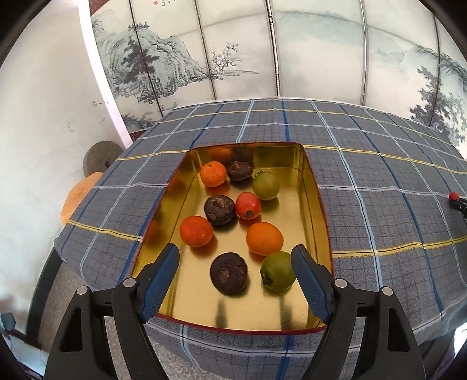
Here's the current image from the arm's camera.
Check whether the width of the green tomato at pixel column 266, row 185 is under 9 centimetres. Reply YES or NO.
YES
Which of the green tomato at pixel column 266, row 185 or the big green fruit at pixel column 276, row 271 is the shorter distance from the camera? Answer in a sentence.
Depth-wise, of the green tomato at pixel column 266, row 185 and the big green fruit at pixel column 276, row 271, the nearer is the big green fruit.
